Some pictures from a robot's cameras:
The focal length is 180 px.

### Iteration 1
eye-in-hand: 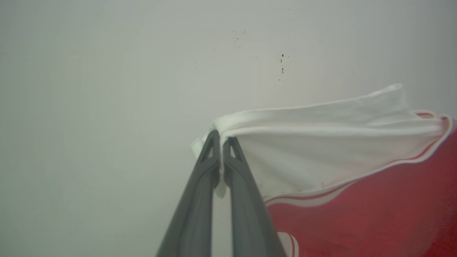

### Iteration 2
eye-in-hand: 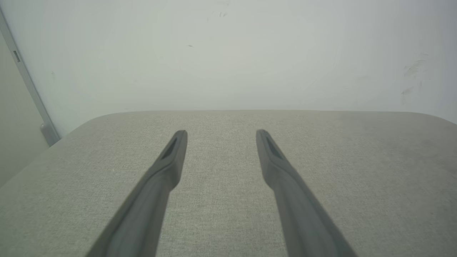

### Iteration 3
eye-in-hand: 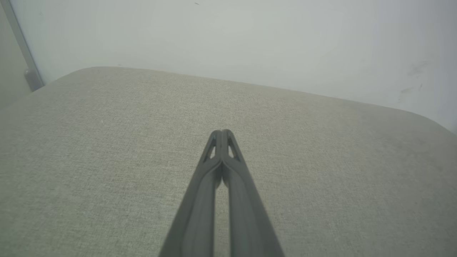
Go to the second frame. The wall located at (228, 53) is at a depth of 60.4 centimetres.
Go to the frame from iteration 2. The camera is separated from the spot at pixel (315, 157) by 31.4 centimetres.
